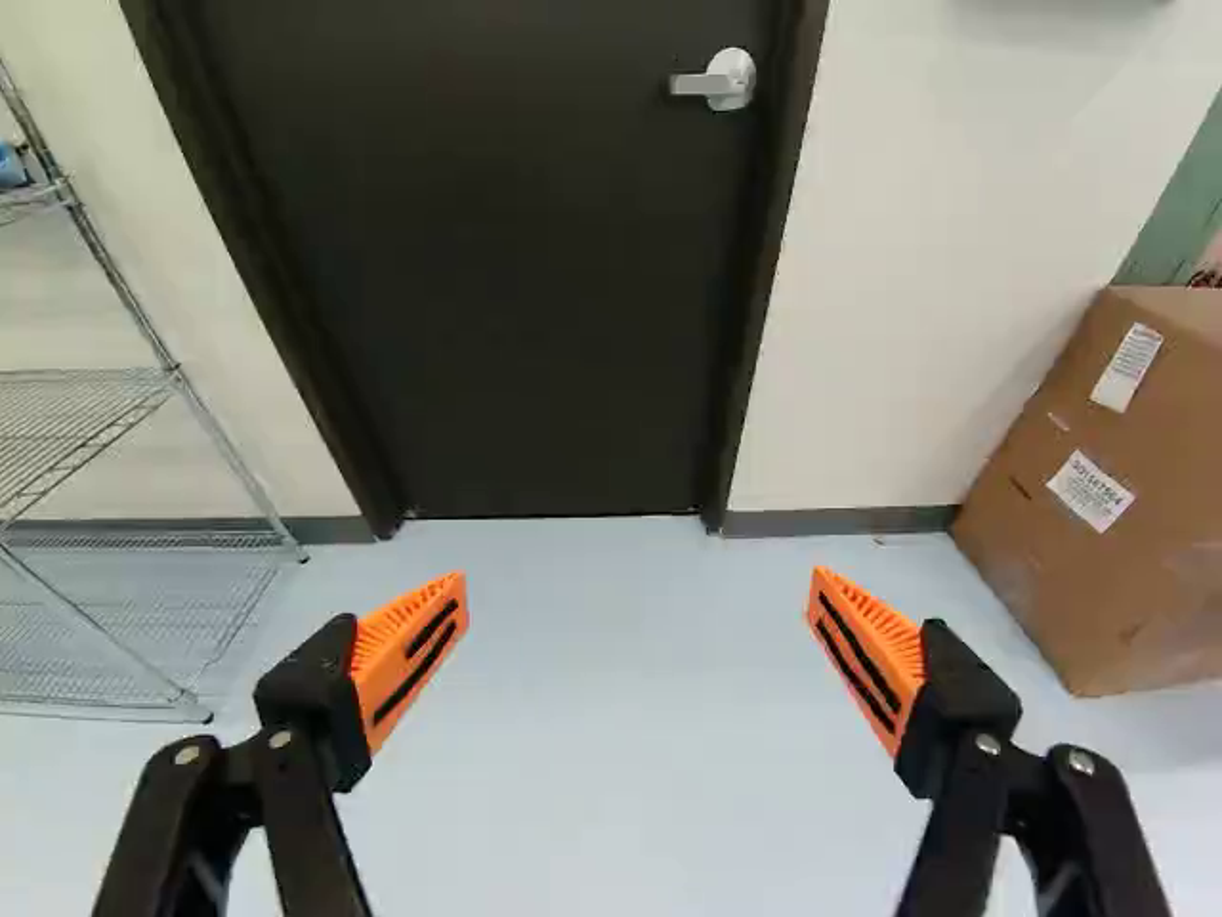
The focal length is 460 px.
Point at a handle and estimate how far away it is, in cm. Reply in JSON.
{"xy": [715, 79], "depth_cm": 67.9}
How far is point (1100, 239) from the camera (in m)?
0.822
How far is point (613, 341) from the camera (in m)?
1.016
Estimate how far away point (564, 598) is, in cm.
110.4
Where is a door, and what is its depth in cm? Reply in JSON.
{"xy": [514, 287], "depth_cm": 94.8}
